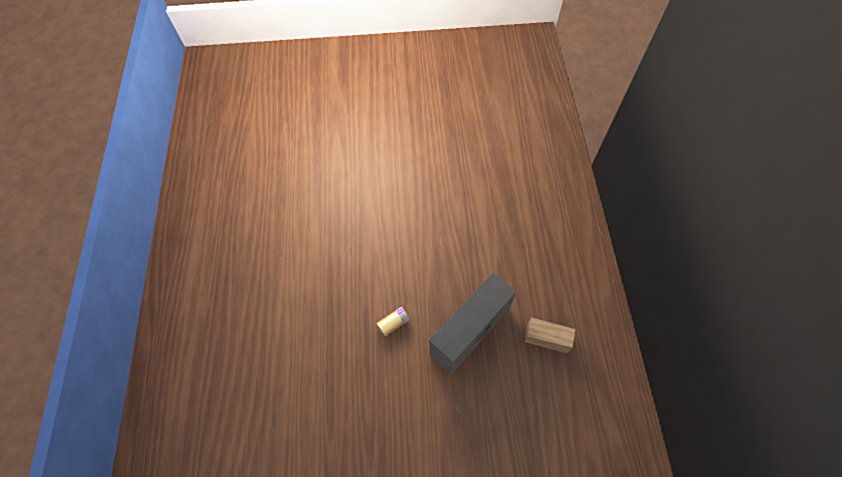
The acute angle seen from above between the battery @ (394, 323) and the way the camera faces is 57°.
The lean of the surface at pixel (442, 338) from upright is 90°.
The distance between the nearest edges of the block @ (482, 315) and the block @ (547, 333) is 4.8 centimetres.
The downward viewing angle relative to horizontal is 63°.
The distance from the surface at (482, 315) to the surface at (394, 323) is 18.8 centimetres.
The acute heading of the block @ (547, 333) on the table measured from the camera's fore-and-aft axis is 72°.
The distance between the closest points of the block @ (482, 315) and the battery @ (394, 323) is 7.6 centimetres.
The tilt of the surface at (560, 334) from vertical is 90°.
